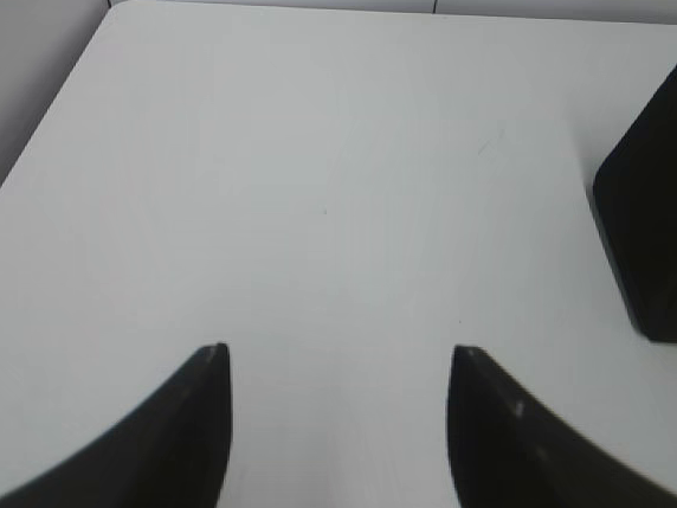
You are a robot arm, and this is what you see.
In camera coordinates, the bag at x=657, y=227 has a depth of 35.8 centimetres.
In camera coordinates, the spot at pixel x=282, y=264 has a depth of 39.2 centimetres.
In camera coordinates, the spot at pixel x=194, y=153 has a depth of 46.4 centimetres.
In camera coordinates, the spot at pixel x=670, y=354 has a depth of 36.0 centimetres.
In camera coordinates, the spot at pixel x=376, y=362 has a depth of 34.7 centimetres.
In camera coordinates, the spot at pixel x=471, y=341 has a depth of 36.0 centimetres.
